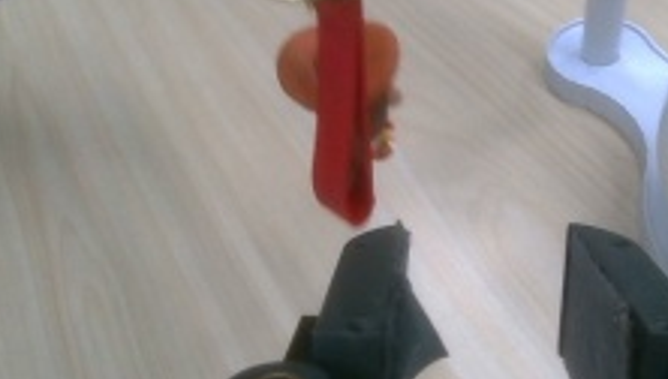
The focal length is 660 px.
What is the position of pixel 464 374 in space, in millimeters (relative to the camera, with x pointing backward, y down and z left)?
(-264, 77, -54)

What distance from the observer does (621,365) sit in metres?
0.07

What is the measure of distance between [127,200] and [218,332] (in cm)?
10.3

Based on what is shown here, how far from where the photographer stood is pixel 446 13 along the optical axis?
1.350 feet

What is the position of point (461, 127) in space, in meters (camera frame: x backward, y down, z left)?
(-0.350, -0.033, -0.069)

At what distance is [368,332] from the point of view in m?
0.07

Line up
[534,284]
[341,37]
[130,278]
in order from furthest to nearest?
[130,278] > [534,284] > [341,37]

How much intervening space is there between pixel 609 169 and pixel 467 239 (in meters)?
0.08

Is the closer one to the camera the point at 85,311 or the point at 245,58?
the point at 85,311

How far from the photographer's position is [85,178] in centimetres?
38.2

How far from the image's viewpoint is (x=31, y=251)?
1.170ft

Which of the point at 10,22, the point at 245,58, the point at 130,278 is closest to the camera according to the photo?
the point at 130,278

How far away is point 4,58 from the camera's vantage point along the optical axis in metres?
0.47

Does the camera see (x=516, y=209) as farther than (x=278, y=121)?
No

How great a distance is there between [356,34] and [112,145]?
0.867ft

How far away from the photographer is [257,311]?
30.5 cm

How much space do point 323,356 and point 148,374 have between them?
0.25m

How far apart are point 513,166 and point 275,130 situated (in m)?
0.13

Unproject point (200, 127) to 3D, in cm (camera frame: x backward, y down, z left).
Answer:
(-39.0, -3.4, 7.4)

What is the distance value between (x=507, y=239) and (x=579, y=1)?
0.18 metres

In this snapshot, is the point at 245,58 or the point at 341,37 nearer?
the point at 341,37

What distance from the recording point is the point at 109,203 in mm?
367

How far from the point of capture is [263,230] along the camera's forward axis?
33.4 cm
